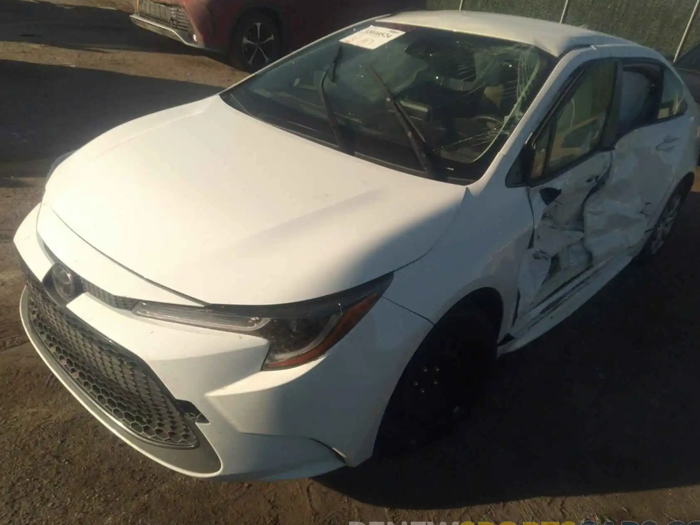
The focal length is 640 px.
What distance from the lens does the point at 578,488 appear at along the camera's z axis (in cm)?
275

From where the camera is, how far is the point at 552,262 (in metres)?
3.28

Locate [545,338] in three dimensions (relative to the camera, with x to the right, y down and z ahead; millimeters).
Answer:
(1162, 451, 3802)

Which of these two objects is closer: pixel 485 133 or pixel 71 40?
pixel 485 133

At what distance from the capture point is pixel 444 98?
3.14m

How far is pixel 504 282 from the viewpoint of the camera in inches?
106

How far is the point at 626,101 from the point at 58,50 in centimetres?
745

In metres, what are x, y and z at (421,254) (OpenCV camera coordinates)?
(0.26, -0.03, 2.30)

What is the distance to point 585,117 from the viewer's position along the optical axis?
326 centimetres

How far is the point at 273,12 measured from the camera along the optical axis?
8733mm

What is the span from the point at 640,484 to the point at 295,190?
1.98 m

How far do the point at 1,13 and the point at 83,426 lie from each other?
400 inches

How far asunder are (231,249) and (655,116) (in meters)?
3.18

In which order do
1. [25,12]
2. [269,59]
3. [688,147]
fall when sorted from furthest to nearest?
1. [25,12]
2. [269,59]
3. [688,147]

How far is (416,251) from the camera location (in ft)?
7.53

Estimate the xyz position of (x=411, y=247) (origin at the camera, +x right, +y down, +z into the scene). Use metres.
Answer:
(0.22, -0.05, 2.29)

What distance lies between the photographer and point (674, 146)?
4284mm

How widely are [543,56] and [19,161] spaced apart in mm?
4108

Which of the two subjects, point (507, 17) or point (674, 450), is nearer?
point (674, 450)

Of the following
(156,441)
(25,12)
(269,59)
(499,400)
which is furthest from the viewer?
(25,12)

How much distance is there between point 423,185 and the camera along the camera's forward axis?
261 cm

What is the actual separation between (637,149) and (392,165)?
6.12ft

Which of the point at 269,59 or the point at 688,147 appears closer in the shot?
the point at 688,147
